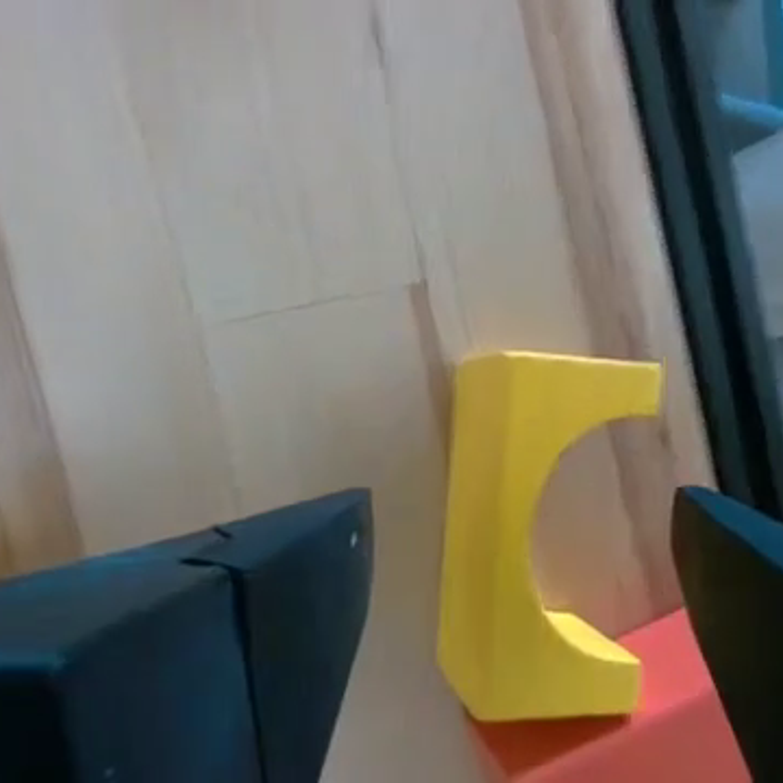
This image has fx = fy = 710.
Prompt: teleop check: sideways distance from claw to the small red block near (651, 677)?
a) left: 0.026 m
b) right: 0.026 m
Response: b)

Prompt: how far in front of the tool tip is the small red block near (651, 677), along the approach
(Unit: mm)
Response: 10 mm

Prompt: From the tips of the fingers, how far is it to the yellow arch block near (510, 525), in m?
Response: 0.006 m

